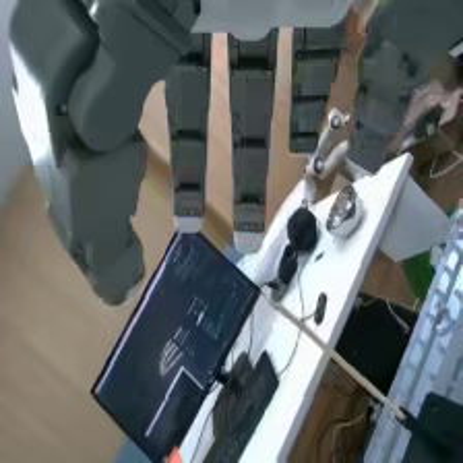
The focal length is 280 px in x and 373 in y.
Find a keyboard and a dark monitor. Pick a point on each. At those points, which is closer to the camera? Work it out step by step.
Keyboard: pixel (249, 406), depth ≈ 77.3 cm
Dark monitor: pixel (184, 323), depth ≈ 95.0 cm
Compare the depths: 77.3 < 95.0
Answer: keyboard
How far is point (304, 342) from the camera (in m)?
0.705
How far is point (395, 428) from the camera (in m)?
0.311
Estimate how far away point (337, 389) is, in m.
1.625
